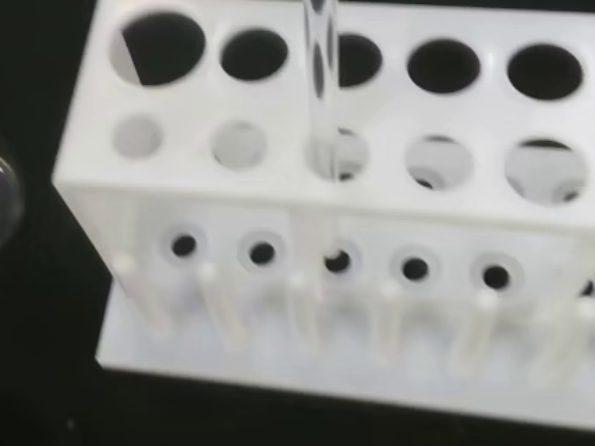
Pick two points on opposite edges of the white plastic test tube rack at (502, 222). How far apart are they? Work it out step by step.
Real span ≈ 13.2 cm
Edges: (363, 399), (384, 5)
Apparent span = √((384 − 363)² + (399 − 5)²) = 395 px
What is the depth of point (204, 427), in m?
0.297
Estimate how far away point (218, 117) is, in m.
0.250
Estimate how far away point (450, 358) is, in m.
0.288
